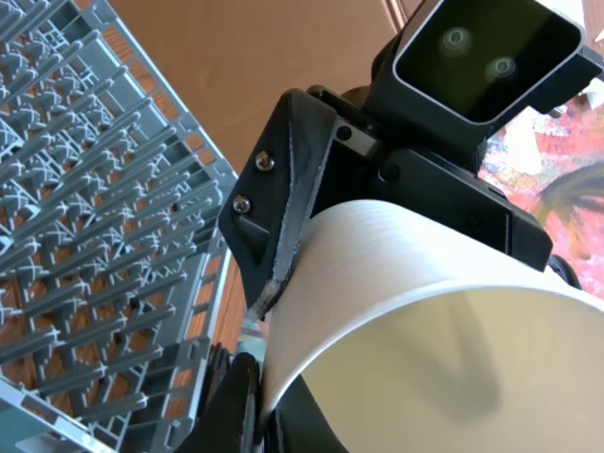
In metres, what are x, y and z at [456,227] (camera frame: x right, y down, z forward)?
(0.060, 0.000, 0.166)

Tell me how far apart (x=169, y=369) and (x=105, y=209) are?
0.692ft

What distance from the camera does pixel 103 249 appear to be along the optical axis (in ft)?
1.27

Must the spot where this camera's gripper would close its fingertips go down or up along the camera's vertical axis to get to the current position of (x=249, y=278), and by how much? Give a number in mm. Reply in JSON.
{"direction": "up", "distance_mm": 18}

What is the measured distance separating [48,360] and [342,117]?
0.36 m

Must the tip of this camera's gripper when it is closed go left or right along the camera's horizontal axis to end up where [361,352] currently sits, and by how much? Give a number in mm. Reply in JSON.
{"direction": "right", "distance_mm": 29}

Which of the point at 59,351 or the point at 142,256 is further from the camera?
the point at 142,256

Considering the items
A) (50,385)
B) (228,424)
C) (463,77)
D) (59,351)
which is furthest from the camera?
(59,351)

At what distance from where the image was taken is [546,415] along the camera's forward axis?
0.10 m

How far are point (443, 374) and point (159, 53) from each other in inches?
31.10

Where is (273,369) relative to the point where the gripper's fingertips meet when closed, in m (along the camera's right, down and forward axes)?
(0.005, -0.007, -0.018)

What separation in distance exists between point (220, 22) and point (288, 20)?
12.1cm

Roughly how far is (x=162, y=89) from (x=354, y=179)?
531 mm

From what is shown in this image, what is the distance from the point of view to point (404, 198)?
0.539ft

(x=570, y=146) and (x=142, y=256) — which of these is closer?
(x=142, y=256)

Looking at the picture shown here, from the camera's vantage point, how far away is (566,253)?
0.98 m

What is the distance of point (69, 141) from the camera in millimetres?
489

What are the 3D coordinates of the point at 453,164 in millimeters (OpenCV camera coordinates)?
(60, -25, 169)

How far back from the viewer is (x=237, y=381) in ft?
0.25

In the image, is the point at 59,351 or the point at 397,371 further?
the point at 59,351

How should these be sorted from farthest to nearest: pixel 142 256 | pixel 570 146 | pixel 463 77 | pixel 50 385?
pixel 570 146 → pixel 142 256 → pixel 50 385 → pixel 463 77

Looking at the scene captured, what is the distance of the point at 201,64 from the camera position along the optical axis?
759 millimetres

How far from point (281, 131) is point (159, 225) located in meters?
0.41

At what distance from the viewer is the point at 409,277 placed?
74 millimetres

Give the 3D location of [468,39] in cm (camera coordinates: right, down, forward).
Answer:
(5.3, -6.0, 13.7)

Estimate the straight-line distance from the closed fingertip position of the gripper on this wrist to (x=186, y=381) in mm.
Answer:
379

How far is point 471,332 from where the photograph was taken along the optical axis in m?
0.12
